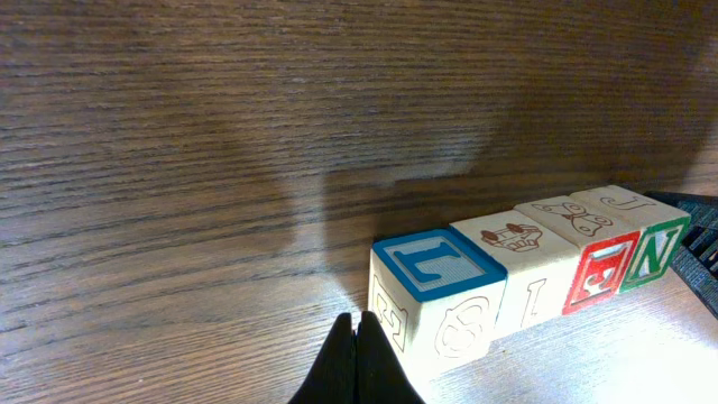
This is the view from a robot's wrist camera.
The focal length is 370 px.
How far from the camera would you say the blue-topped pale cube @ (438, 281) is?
The camera is 10.1 centimeters from the blue-topped pale cube @ (438, 281).

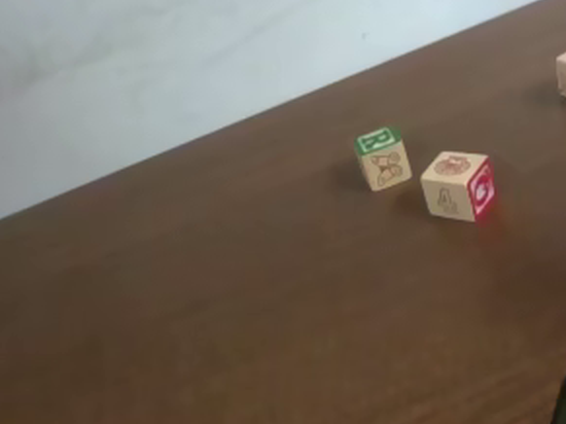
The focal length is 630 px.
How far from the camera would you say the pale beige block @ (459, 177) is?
The camera is 36.6 centimeters from the pale beige block @ (459, 177).

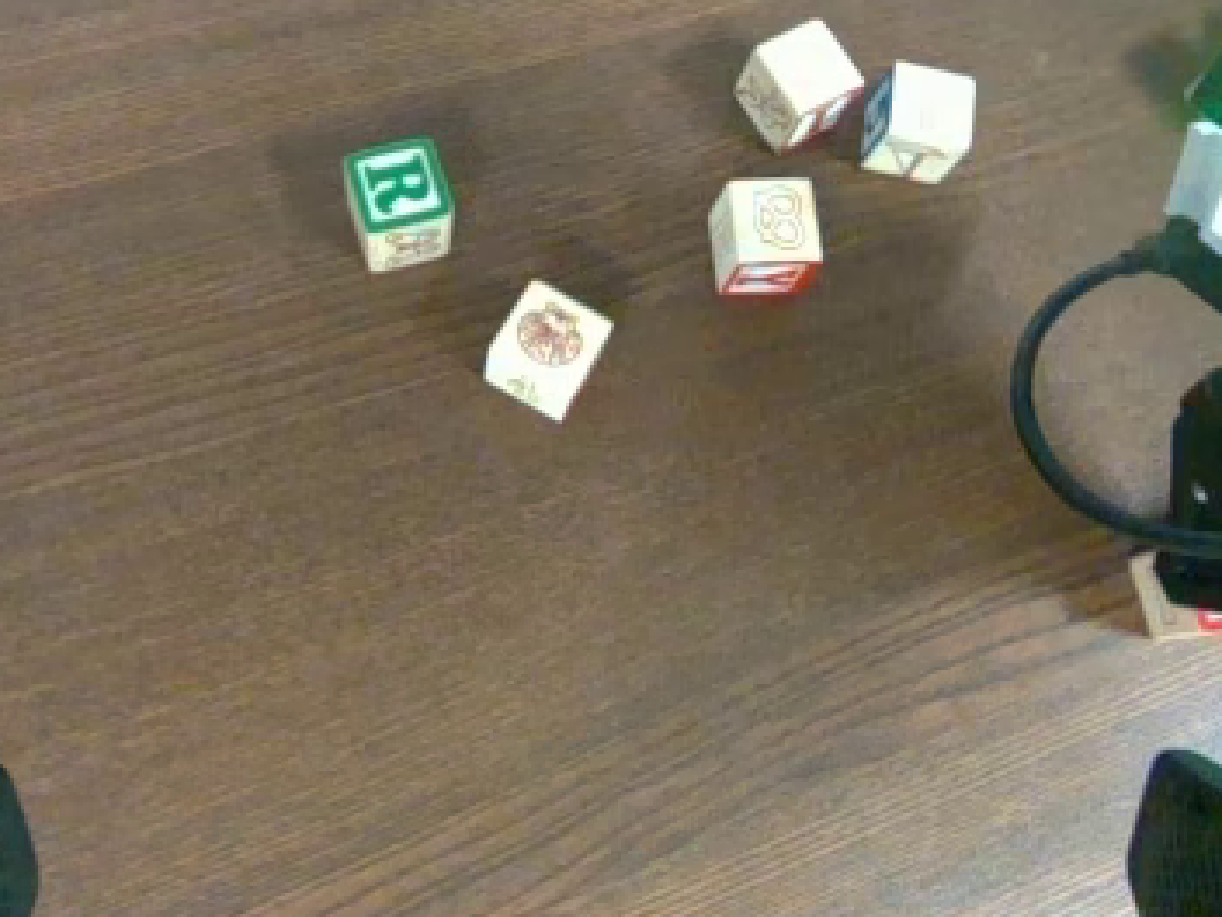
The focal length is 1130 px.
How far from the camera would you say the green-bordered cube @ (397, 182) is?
The camera is 36.7 centimeters from the green-bordered cube @ (397, 182).

